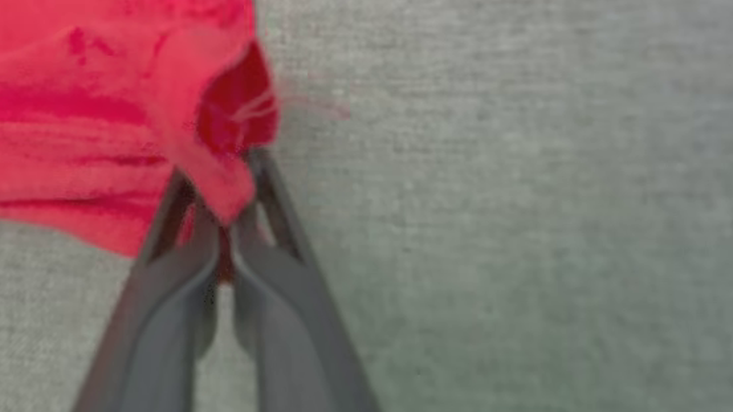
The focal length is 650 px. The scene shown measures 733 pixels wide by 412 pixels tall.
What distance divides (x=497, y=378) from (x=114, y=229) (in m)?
0.069

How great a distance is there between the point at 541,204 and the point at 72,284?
0.276 ft

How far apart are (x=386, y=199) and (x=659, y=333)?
46mm

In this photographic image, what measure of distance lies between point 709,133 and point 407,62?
50 mm

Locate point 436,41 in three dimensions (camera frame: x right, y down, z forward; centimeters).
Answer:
(1.3, -3.0, 12.0)

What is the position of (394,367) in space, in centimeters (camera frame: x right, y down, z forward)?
(0.4, 2.6, 11.4)

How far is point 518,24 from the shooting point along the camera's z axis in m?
0.121

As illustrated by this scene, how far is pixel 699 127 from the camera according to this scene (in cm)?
11.9

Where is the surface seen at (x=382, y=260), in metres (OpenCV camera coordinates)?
(0.002, 0.009, 0.116)

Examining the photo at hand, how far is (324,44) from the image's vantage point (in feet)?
0.393

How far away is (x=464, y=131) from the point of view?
0.119 m

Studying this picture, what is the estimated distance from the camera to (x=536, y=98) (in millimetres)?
119

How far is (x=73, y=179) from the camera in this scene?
4.47 inches

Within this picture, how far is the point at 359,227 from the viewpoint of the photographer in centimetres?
11.6

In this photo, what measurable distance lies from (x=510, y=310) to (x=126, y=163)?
0.232 ft

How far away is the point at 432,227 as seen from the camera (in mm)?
116

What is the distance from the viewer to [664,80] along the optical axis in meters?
0.120

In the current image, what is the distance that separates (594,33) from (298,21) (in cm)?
5.2
